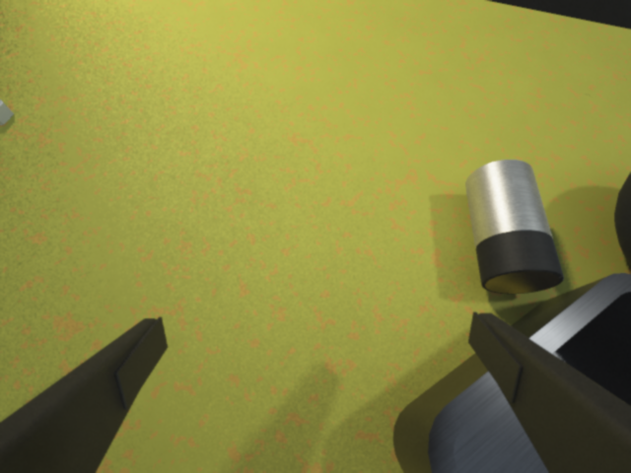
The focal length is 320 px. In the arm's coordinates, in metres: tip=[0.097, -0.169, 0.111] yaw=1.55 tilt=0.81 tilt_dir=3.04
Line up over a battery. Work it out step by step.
Battery: at (511, 230)
Where the gripper would land if lowered vertically: (309, 351)
Error right in the picture ≈ 0.091 m
Error up in the picture ≈ 0.049 m
Picture right, in the arm's axes = (cos(yaw), sin(yaw)) = (cos(1.55), sin(1.55)) = (0.021, 1.000)
Picture up, in the arm's axes = (-sin(yaw), cos(yaw)) = (-1.000, 0.021)
Move = error right × picture right + error up × picture up = 0.091 × (0.021, 1.000) + 0.049 × (-1.000, 0.021) = (-0.047, 0.092) m
Target = tip + move = (0.097, -0.169) + (-0.047, 0.092) = (0.050, -0.077) m
Distance to move = √((-0.047)² + 0.092²) = 0.103 m
Lined up before the move (within 0.02 m)? 0.103 ≥ 0.02, so no
